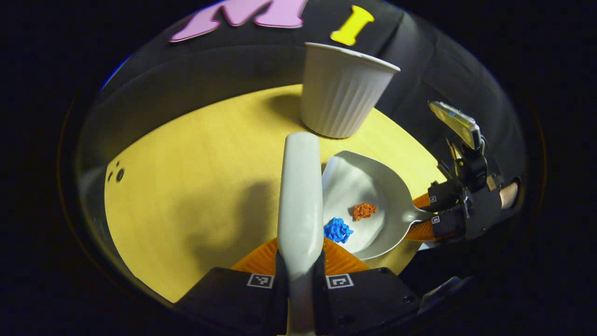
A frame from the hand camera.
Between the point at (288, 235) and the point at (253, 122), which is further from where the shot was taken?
The point at (253, 122)
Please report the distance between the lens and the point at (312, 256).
94 millimeters
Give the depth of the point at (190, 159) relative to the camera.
272 millimeters
